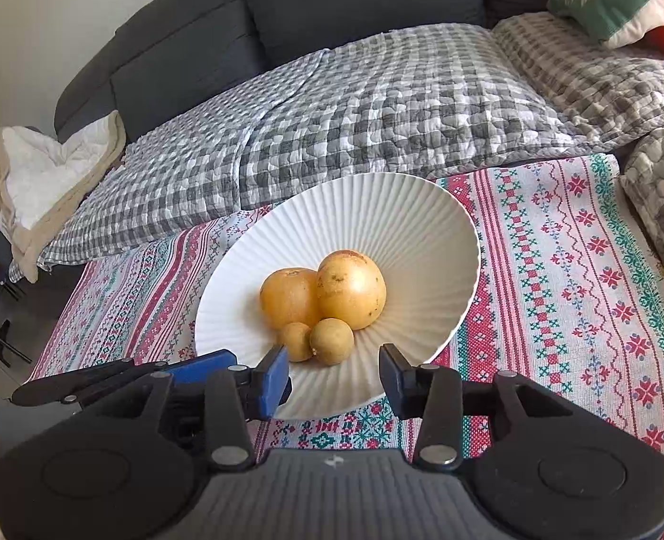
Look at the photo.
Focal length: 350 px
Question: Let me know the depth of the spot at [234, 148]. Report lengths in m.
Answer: That's 0.415 m.

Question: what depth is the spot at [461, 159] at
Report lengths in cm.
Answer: 28.4 cm from the camera.

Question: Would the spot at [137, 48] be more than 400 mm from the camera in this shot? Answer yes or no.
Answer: yes

